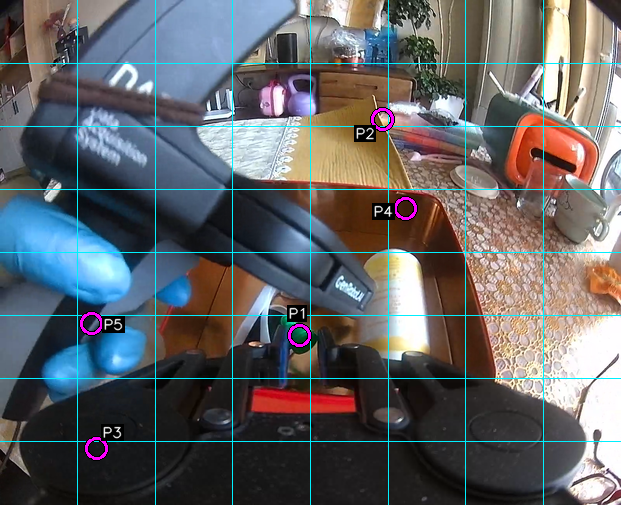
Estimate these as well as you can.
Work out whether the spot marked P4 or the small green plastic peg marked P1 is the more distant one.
the spot marked P4

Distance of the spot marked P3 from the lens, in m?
0.037 meters

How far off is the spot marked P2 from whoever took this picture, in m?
0.450 meters

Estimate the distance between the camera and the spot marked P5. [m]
0.079 meters

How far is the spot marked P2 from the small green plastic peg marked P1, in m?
0.451 meters

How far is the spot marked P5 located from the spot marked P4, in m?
0.243 meters

